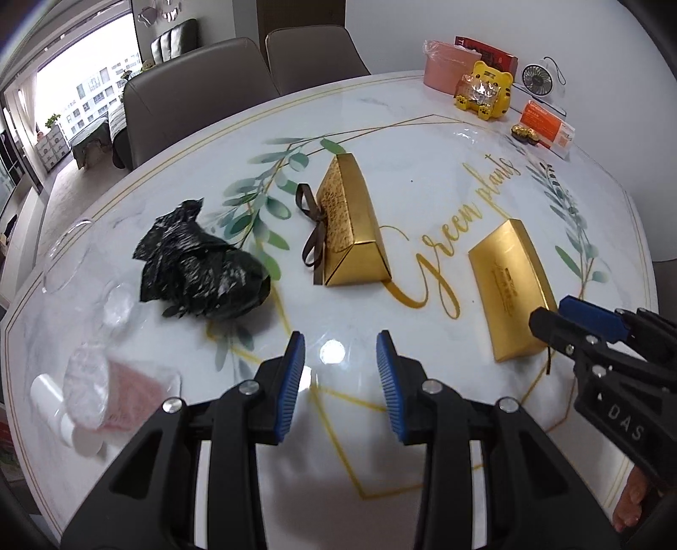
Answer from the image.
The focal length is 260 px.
Question: Pixel (301, 134) vs the crumpled black plastic bag @ (198, 262): is the first one farther from the camera? Return JSON.
Answer: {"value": true}

Question: How distant is the crumpled black plastic bag @ (198, 262) from pixel (340, 489), in inches? A rough figure will do. Return JSON.
Answer: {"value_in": 6}

Question: Please compute the straight-line distance between the pink container @ (449, 67) and the brown ribbon @ (321, 229). In inches, please. A rough figure will do. Return JSON.
Answer: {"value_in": 22}

Question: What's the distance to the brown ribbon @ (321, 229) from the camera position, in inches? A rough figure will do. Return JSON.
Answer: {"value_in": 8}

Question: Quick one: the pink container @ (449, 67) nearer the lens than pixel (472, 250)? Return JSON.
Answer: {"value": false}

